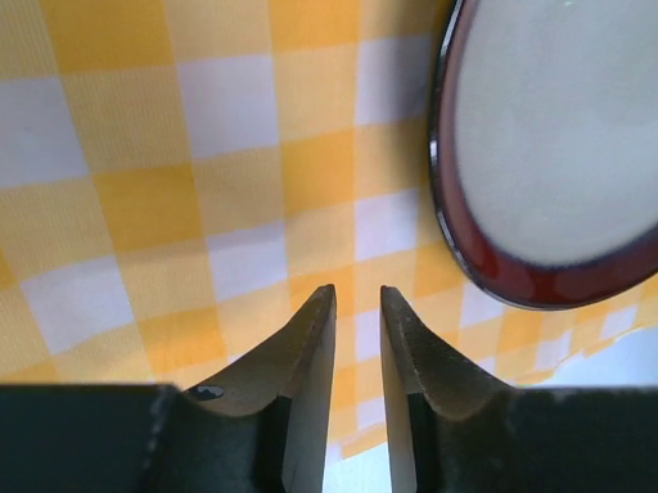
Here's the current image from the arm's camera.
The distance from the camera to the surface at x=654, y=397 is 0.032 metres.
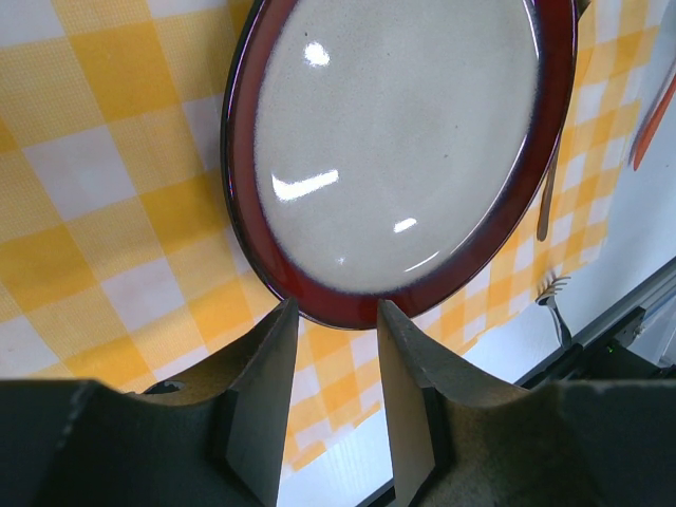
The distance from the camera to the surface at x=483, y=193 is 0.247 metres.
